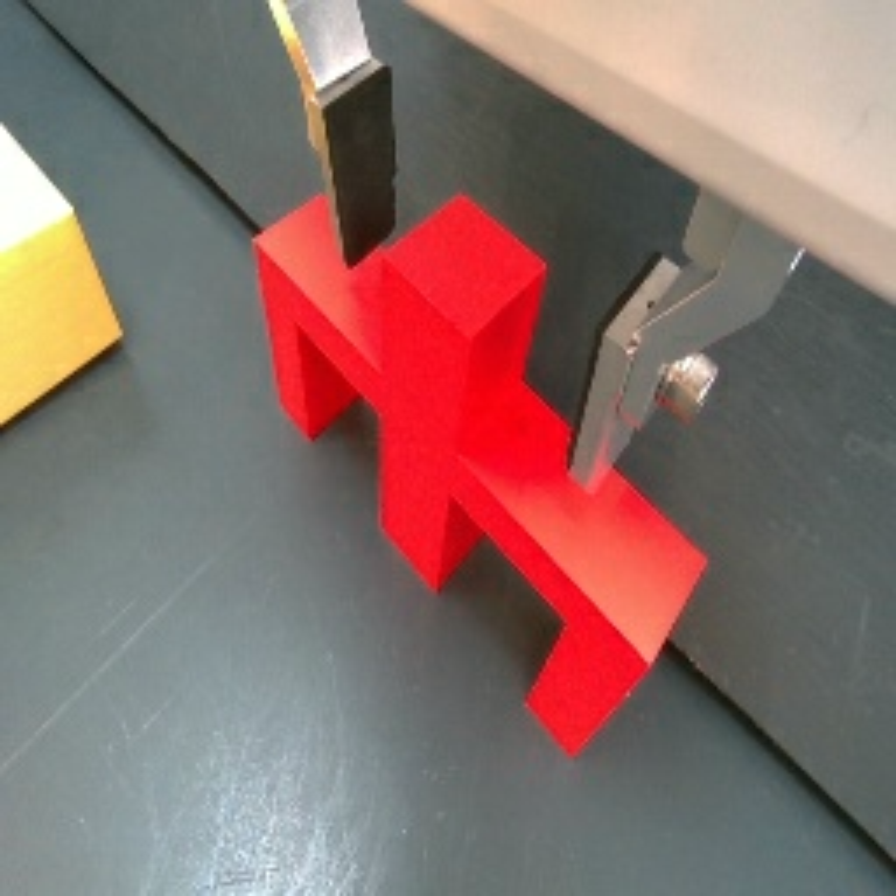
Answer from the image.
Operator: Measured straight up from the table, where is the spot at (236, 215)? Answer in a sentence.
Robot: Measured up from the table, the spot at (236, 215) is at 0 mm.
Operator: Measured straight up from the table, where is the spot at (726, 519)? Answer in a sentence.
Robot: Measured up from the table, the spot at (726, 519) is at 37 mm.
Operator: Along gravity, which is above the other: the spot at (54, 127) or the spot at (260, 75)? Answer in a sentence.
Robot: The one that's higher is the spot at (260, 75).
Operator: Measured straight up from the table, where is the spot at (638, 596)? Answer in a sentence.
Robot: Relative to the table, the height of the spot at (638, 596) is 67 mm.
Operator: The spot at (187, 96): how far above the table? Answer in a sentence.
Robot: The spot at (187, 96) is 24 mm above the table.
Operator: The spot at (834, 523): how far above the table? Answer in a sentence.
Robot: The spot at (834, 523) is 50 mm above the table.
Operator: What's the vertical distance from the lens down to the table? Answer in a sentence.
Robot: The camera is 188 mm above the table.
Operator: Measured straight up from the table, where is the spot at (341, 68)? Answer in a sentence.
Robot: Relative to the table, the height of the spot at (341, 68) is 117 mm.
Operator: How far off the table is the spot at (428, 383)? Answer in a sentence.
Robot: Relative to the table, the height of the spot at (428, 383) is 80 mm.
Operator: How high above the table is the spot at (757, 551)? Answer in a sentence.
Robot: Measured up from the table, the spot at (757, 551) is at 36 mm.
